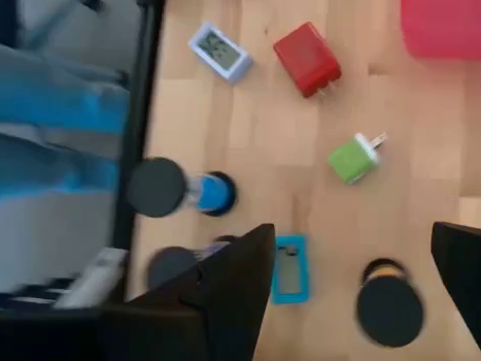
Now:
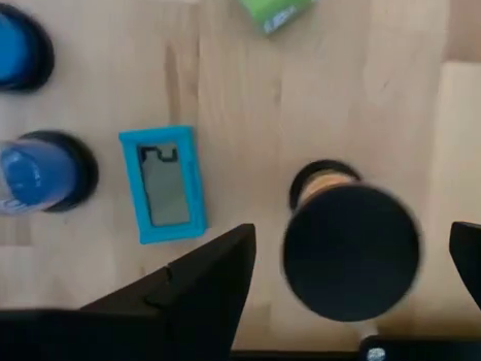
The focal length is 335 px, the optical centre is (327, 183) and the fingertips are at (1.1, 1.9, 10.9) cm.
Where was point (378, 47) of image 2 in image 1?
[416, 189]
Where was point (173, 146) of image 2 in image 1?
[294, 247]
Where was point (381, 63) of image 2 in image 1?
[418, 198]
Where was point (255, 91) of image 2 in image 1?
[342, 216]
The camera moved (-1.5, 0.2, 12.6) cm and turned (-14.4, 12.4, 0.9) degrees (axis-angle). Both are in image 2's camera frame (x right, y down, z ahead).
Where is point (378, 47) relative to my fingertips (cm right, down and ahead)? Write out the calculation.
In image 1: (416, 189)
Lens distortion: small
Corrected for the turn = (416, 189) rotated by (14.4, -12.4, -0.9) degrees = (342, 103)
Disparity in y = 103 − 47 = 56 px
Pixels from centre = 103 − 183 = -80 px
Depth = (focal length × move down − pixels from centre × move ahead) ÷ disparity = (335 × 0.2 − (-80) × 12.6) ÷ 56 = (67 − (-1008)) ÷ 56 = 1075 ÷ 56 = 19.2 cm
Right of the camera = (x − centre x) × depth ÷ focal length = (378 − 327) × 19.2 ÷ 335 = 2.9 cm
Down from the camera = (y − centre y) × depth ÷ focal length = (47 − 183) × 19.2 ÷ 335 = -7.8 cm
Offset = (right, down, depth) − fingertips = (2.9, -7.8, 19.2) − (1.1, 1.9, 10.9) = (1.8, -9.7, 8.3) cm
Would the fingertips close on that exact spot? no
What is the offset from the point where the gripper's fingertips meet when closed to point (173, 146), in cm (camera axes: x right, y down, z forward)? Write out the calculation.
In image 1: (294, 247)
Lens distortion: small
Corrected for the turn = (294, 247) rotated by (14.4, -12.4, -0.9) degrees = (219, 164)
Disparity in x = 219 − 173 = 46 px
Pixels from centre = 219 − 327 = -108 px
Depth = (focal length × move right − pixels from centre × move ahead) ÷ disparity = (335 × (-1.5) − (-108) × 12.6) ÷ 46 = (-502.5 − (-1360.8)) ÷ 46 = 858.3 ÷ 46 = 18.7 cm
Right of the camera = (x − centre x) × depth ÷ focal length = (173 − 327) × 18.7 ÷ 335 = -8.6 cm
Down from the camera = (y − centre y) × depth ÷ focal length = (146 − 183) × 18.7 ÷ 335 = -2.1 cm
Offset = (right, down, depth) − fingertips = (-8.6, -2.1, 18.7) − (1.1, 1.9, 10.9) = (-9.7, -4.0, 7.8) cm
Would the fingertips close on that exact spot? no
